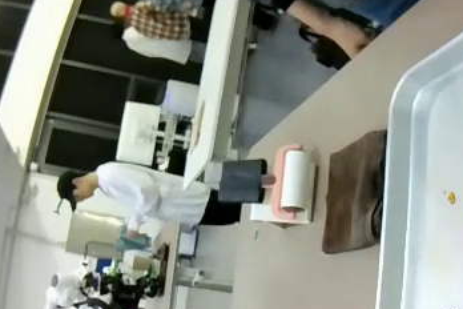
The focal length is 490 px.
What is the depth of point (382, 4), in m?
0.818
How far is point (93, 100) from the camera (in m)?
5.951
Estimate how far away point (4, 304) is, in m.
5.205
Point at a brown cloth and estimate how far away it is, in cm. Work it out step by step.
Pixel: (357, 167)
Opposite edges: (350, 251), (359, 138)
Span in the image = sqrt((359 - 350)**2 + (251 - 138)**2) = 113 px
Actual span ~ 16.5 cm
Depth = focal length * actual span / span in the image = 490 * 16.5 / 113 = 71.5 cm
